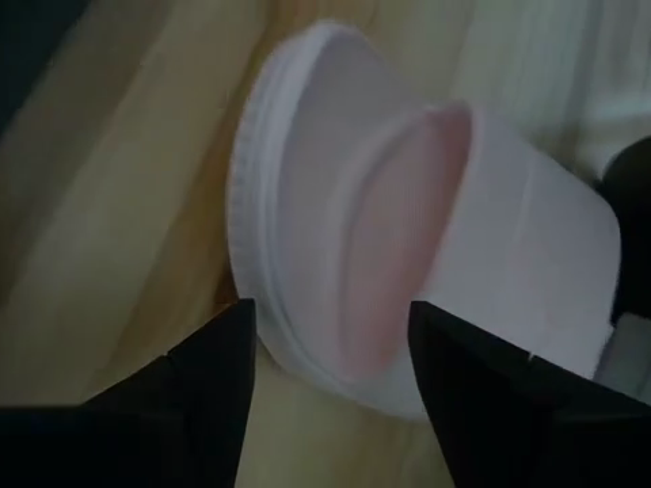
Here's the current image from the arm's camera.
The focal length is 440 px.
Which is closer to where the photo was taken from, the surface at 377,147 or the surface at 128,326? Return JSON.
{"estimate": "surface at 128,326"}
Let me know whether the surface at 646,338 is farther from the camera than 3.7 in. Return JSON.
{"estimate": true}
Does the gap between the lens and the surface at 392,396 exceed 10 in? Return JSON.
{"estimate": false}
